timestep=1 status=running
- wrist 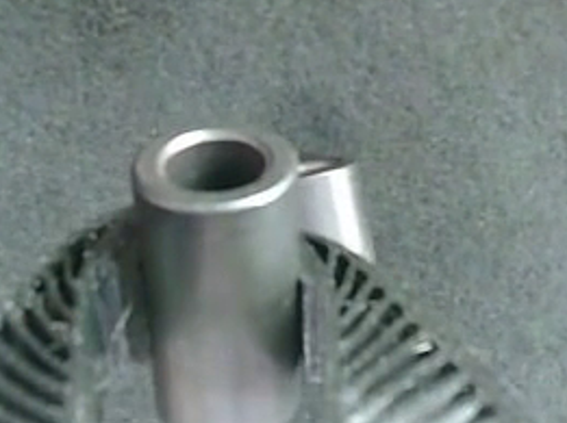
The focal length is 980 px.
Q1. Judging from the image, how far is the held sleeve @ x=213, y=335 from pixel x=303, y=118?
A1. 7.6 cm

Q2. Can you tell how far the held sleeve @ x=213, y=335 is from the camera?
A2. 11.9 cm

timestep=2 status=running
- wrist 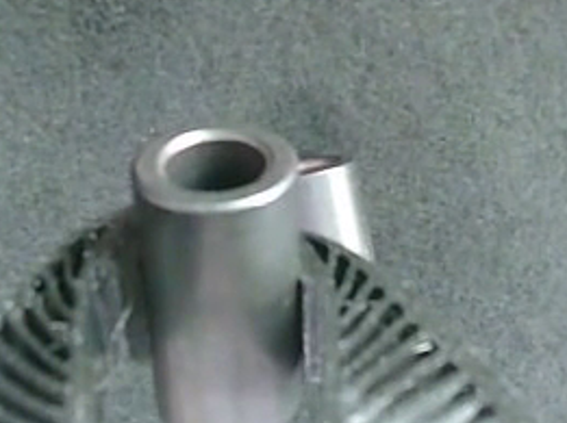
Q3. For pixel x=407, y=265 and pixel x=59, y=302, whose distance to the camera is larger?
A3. pixel x=407, y=265

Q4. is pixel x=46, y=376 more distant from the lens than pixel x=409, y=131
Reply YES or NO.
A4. NO

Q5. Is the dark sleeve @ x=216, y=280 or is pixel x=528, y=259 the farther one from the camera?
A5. pixel x=528, y=259

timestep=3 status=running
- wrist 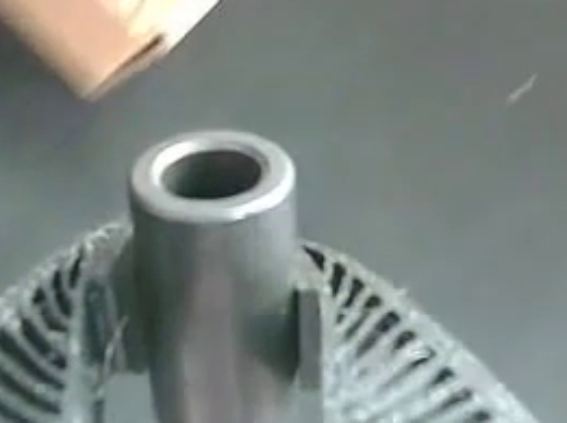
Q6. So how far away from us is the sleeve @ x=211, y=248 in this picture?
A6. 11.0 cm

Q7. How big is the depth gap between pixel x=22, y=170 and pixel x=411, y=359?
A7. 12.7 cm

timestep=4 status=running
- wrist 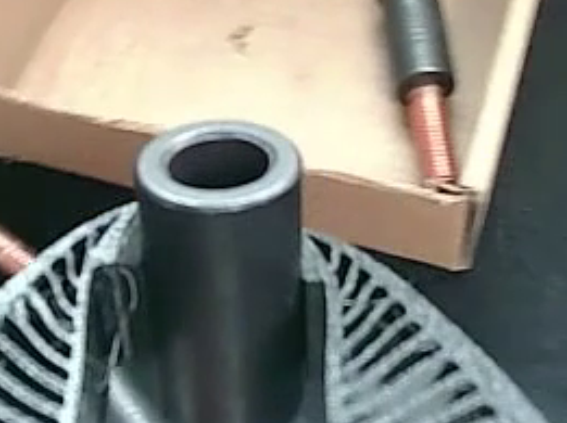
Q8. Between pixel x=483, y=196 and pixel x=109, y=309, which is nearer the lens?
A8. pixel x=109, y=309

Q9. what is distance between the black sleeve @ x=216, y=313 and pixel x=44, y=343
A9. 2.1 cm

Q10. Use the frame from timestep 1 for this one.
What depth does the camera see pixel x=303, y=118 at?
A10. 18.7 cm

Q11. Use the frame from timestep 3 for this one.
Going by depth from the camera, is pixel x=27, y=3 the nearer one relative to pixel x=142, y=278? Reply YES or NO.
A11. NO

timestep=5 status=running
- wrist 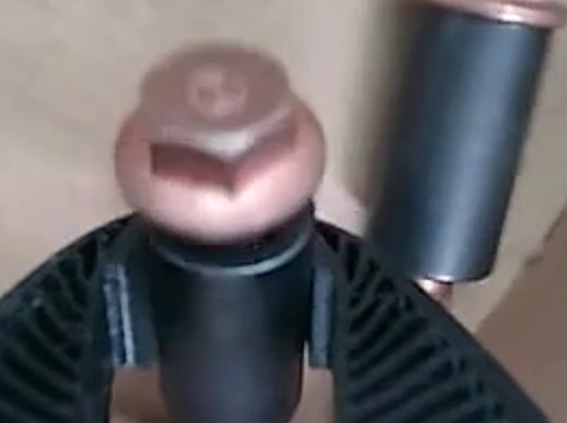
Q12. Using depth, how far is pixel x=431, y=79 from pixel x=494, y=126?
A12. 1.1 cm

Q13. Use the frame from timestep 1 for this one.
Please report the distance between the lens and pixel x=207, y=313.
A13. 11.7 cm

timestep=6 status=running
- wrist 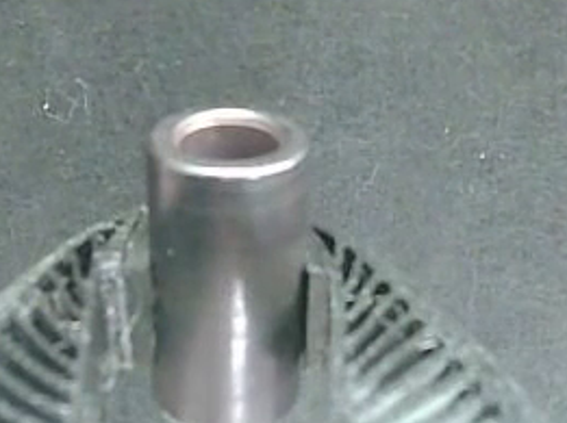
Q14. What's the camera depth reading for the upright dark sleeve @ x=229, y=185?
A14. 10.9 cm

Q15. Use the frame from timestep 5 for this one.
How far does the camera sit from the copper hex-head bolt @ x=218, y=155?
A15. 10.3 cm

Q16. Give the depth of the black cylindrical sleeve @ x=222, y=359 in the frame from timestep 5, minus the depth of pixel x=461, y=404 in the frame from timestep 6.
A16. 2.4 cm

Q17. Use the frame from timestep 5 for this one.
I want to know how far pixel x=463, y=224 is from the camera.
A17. 14.1 cm

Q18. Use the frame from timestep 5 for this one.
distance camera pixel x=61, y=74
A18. 14.5 cm

